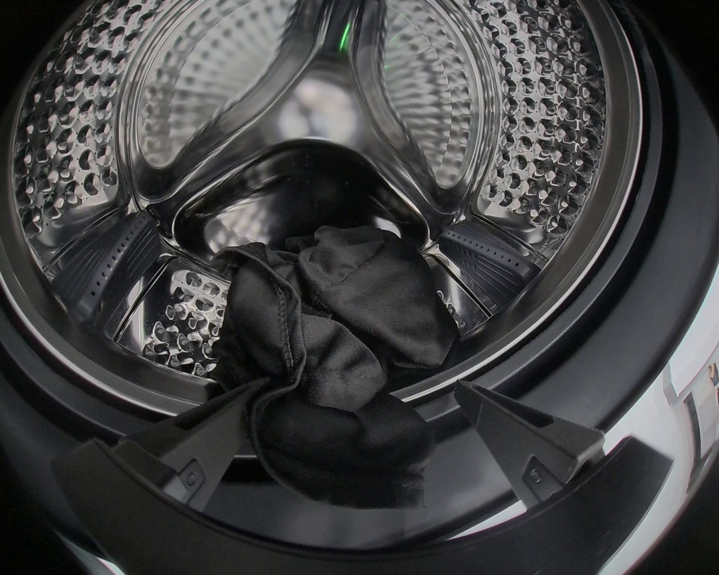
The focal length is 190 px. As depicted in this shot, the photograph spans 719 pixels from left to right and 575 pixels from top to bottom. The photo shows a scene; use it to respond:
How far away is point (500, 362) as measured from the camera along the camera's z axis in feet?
0.322

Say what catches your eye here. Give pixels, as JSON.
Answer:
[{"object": "steel drum", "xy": [523, 113]}, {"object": "dark door seal", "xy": [636, 315]}, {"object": "black garment", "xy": [336, 329]}]

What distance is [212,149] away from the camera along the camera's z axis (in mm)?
147

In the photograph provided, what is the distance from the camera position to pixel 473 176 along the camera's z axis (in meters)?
0.258

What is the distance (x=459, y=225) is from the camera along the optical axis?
27.6 centimetres

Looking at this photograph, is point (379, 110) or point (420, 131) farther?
point (420, 131)

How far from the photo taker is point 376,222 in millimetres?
273

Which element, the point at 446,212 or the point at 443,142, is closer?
the point at 443,142

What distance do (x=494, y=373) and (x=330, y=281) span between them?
0.374ft

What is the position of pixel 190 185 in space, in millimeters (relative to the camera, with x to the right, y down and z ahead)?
(-197, -118, 166)

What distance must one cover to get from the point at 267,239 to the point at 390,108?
0.734 ft

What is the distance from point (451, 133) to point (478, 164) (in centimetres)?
6.7

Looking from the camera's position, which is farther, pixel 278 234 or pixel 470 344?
pixel 278 234

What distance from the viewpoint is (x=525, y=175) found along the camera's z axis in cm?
17.9

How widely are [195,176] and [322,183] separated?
151 millimetres

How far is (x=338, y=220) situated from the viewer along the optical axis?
0.258 m

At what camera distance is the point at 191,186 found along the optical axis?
166mm

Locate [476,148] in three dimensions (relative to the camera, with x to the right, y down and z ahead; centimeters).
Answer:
(18.1, -21.2, 23.1)
